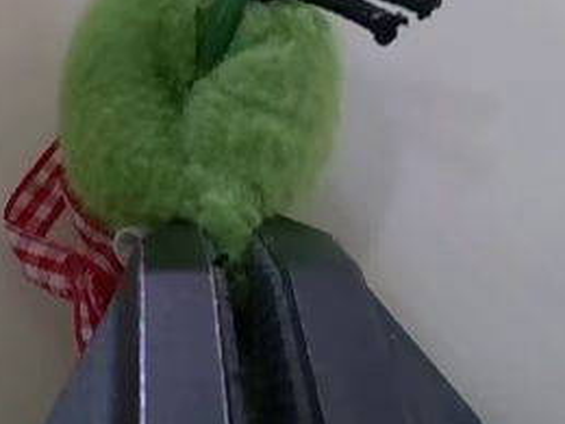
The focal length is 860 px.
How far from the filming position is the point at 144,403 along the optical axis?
0.202 ft

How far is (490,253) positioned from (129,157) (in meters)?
0.050

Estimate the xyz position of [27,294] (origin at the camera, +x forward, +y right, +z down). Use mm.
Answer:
(108, -33, 11)

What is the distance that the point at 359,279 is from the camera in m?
0.082

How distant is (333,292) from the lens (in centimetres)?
7.8

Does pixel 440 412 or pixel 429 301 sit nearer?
pixel 440 412

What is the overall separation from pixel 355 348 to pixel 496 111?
6.2 cm

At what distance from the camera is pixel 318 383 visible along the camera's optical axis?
0.066 m

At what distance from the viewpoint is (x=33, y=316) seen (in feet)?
0.352

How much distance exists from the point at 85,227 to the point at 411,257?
0.138ft

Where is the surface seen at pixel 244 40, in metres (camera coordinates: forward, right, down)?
(0.099, -0.004, -0.020)

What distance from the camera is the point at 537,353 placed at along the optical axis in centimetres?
11.1

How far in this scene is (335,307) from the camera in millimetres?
75

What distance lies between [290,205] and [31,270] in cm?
3.5

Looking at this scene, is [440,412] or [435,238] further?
[435,238]

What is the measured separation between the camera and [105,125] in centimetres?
9.5
